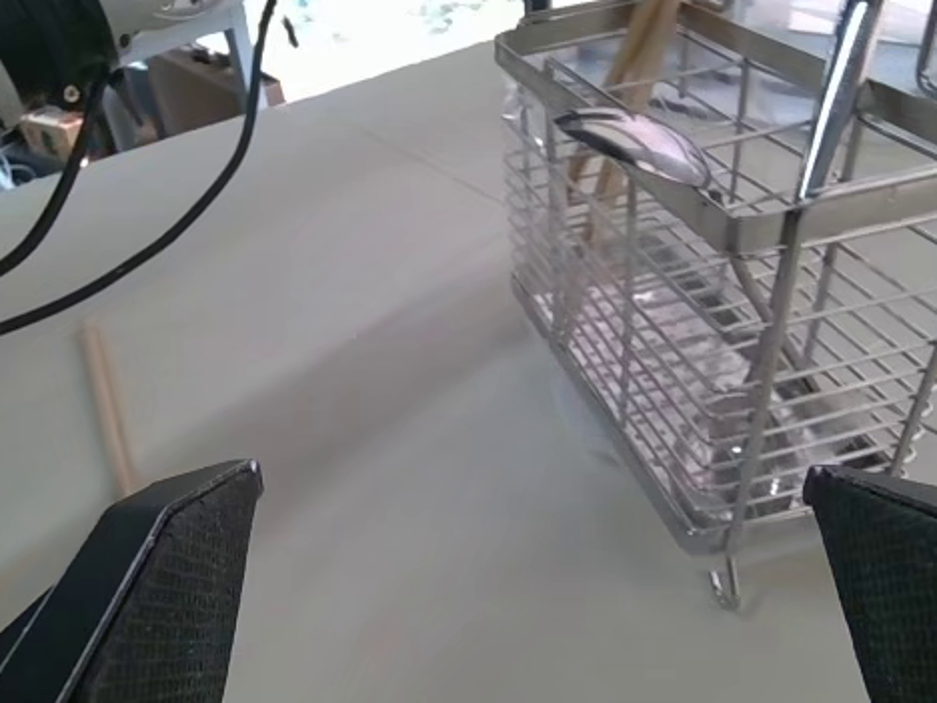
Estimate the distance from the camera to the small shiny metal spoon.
~21.1 centimeters.
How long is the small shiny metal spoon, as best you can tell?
~4.0 centimeters.
